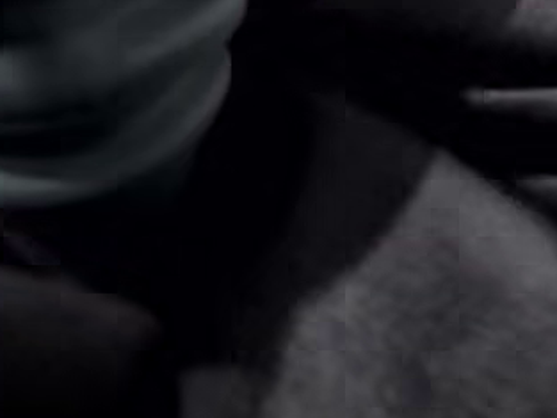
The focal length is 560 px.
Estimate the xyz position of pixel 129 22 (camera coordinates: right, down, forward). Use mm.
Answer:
(-14, -18, 56)

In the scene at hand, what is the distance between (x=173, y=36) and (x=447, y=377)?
0.045 m

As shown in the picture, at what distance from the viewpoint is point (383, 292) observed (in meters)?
0.060

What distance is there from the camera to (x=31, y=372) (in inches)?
1.93

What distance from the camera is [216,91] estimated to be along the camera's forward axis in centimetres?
6.7

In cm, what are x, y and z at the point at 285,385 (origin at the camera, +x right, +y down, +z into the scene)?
(0.1, 1.7, 5.4)

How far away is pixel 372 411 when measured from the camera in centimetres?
5.7

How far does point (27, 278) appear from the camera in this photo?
0.055 m

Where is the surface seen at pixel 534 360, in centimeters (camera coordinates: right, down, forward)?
(2.7, 1.6, 5.7)

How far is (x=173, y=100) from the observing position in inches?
2.49

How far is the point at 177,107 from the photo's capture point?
64 millimetres

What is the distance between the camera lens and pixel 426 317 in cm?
6.0

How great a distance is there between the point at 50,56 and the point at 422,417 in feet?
0.164

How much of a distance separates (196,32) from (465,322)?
41mm

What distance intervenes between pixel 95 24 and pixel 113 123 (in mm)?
11

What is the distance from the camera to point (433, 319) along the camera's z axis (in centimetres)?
6.0
